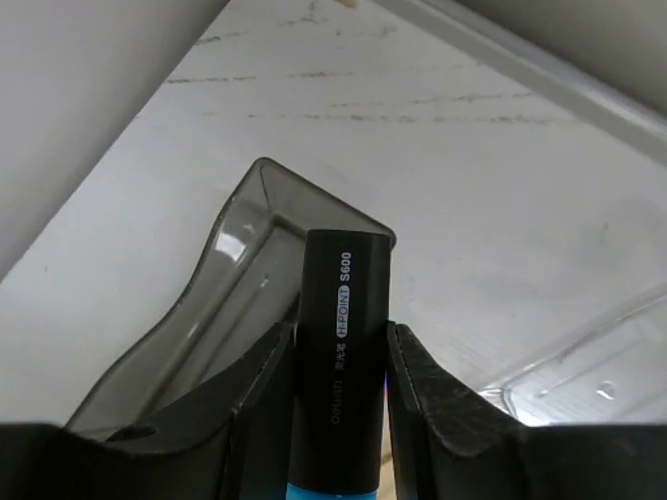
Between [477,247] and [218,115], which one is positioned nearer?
[477,247]

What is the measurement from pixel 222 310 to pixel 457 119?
19.4 centimetres

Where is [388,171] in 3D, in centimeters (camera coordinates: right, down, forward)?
(3.5, -4.9, 32.6)

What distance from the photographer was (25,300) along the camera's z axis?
0.297 m

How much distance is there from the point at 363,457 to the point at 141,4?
29.9cm

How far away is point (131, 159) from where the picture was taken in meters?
0.323

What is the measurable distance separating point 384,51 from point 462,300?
0.177 m

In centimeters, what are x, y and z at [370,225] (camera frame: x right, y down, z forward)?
(1.8, -1.2, 25.1)

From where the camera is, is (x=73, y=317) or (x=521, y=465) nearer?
(x=521, y=465)

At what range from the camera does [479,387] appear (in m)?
0.288

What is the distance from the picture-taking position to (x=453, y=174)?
1.072 ft

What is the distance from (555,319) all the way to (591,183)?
0.097 meters

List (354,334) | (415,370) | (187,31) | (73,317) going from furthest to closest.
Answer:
1. (187,31)
2. (73,317)
3. (354,334)
4. (415,370)

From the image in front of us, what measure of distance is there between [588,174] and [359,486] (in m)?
0.284

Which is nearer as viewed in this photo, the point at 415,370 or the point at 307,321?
the point at 415,370

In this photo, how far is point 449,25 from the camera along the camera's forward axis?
0.369 meters

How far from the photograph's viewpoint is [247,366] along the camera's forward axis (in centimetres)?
10.7

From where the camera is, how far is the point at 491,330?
298mm

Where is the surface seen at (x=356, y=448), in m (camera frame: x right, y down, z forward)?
(0.006, 0.049, 0.124)

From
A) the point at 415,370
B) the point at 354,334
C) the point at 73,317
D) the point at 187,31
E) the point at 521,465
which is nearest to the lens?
the point at 521,465

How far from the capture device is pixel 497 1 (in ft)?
1.324

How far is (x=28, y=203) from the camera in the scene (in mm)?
307

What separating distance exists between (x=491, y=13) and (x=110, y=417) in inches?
15.63
